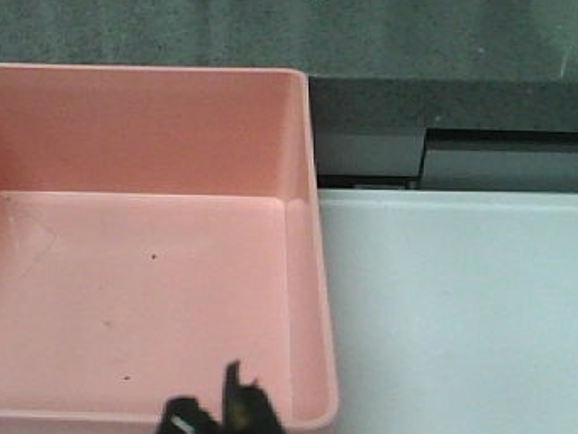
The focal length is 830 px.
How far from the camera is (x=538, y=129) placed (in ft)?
2.036

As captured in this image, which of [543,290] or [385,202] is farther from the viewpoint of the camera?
[385,202]

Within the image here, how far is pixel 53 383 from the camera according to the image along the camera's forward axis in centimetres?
45.3

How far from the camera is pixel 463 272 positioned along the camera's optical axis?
22.31 inches

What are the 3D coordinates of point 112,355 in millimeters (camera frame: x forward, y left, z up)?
(476, 102, -80)

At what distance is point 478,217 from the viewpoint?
0.621 m

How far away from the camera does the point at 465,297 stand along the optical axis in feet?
1.788

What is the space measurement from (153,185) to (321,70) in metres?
0.147

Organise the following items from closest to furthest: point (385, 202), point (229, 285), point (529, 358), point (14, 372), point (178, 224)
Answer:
point (14, 372), point (529, 358), point (229, 285), point (178, 224), point (385, 202)

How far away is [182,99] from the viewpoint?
0.572 m

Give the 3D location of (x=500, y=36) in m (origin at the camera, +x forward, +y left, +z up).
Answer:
(0.665, -0.161, 0.138)

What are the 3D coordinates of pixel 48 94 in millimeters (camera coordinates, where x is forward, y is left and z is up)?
(566, 166, 85)

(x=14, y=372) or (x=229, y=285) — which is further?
(x=229, y=285)

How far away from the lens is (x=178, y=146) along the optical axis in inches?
23.36

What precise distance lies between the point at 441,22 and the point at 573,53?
0.103 metres

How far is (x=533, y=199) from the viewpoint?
64.4 cm

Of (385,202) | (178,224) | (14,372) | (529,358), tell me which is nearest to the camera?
(14,372)

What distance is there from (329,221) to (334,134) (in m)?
0.069

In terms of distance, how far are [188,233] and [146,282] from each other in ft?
0.202

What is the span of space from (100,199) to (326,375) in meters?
0.322

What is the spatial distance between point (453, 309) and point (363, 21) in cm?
26.5

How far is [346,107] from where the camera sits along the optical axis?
608 mm
